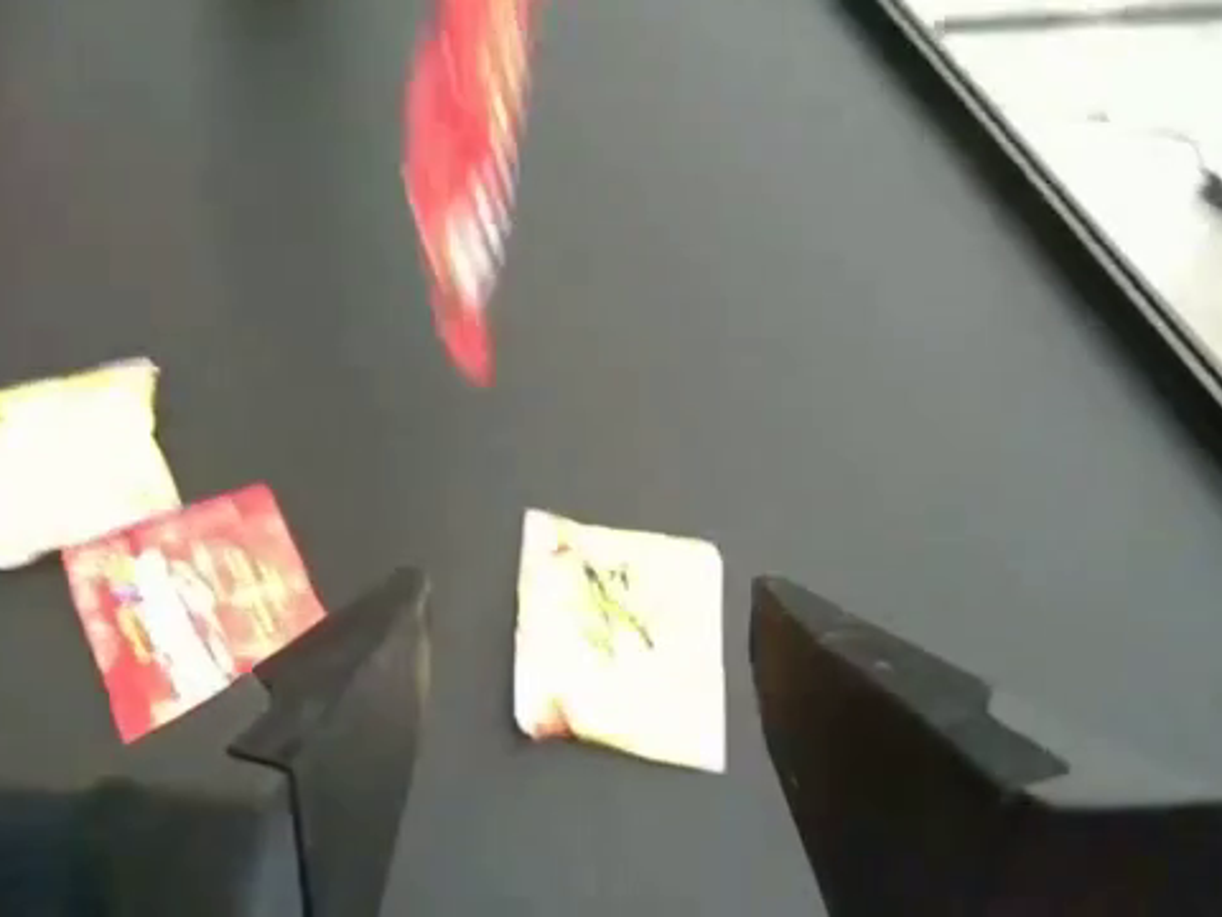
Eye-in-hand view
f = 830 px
Prompt: the pale packet, width
1. 38 millimeters
2. 76 millimeters
Response: 2.

